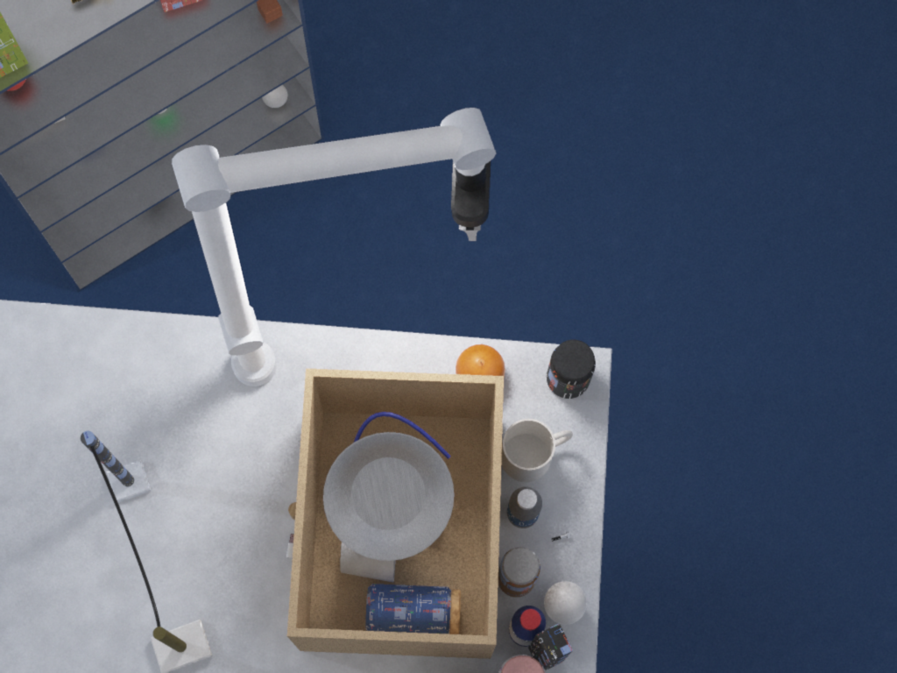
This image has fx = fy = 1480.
Q: From the camera, how far is the box at (550, 647), in meters? Roughly is fine.
A: Roughly 2.1 m from the viewpoint.
Q: What's the distance to the point at (345, 592) from the camera position, in meters? Roughly is fine.
A: Maybe 2.4 m.
Q: Which of the point at (413, 47) and the plate at (388, 496) is at the front, depth-wise?
A: The plate at (388, 496), by the look of it.
Q: Roughly how far is the plate at (388, 496) from the point at (257, 351) in the actual scene, in meters? Roughly is fine.
A: roughly 0.3 m
Q: Length of the straight line joining the box at (550, 647) and the mug at (530, 449), in meters? Roughly is fine.
A: Roughly 0.4 m.
Q: What is the distance between the camera and the mug at (530, 449), in meters? Roughly is fine.
A: Close to 2.4 m.
Q: distance camera the jar at (519, 571)
(Unit: meters) Roughly is fine.
A: 2.2 m, roughly.
Q: What depth would a depth sensor at the camera report for the point at (459, 451), in meters? Roughly is fine.
A: Approximately 2.4 m.
